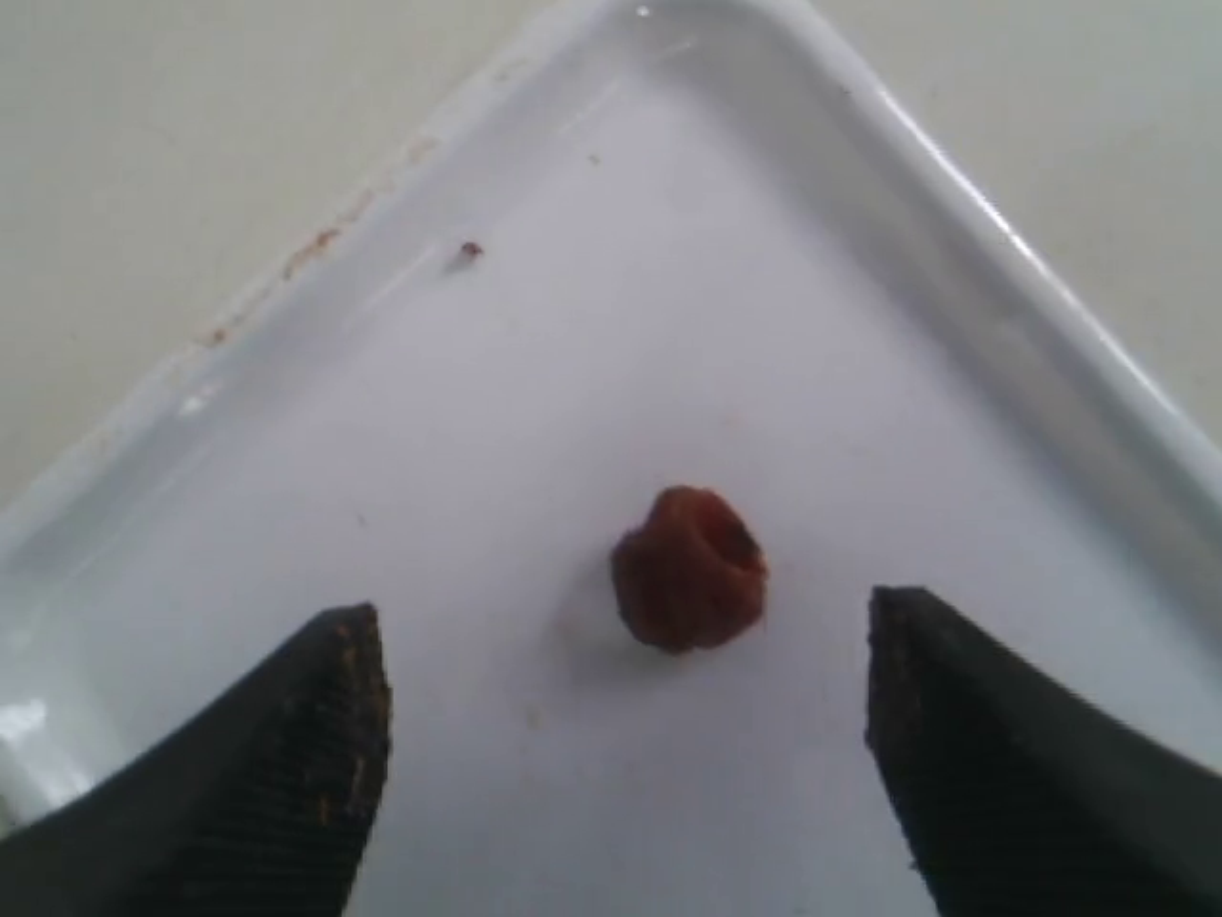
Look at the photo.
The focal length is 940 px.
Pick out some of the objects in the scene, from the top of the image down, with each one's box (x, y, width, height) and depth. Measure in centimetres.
1. white tray: [0, 0, 1222, 917]; 16.8 cm
2. dark red dried fruit: [611, 487, 157, 168]; 14.6 cm

